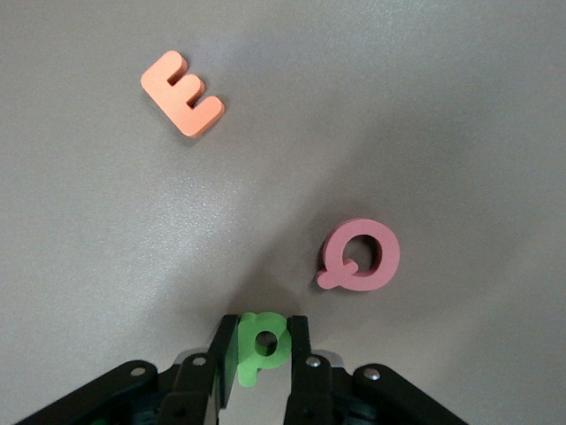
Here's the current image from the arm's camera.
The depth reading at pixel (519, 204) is 15.5 centimeters.
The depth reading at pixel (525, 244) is 15.8 centimeters.
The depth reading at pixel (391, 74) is 14.6 centimeters.
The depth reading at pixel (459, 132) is 15.0 centimeters.
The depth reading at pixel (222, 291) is 15.7 centimeters.
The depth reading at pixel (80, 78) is 14.3 centimeters.
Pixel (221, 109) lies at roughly 14.0 centimeters from the camera.
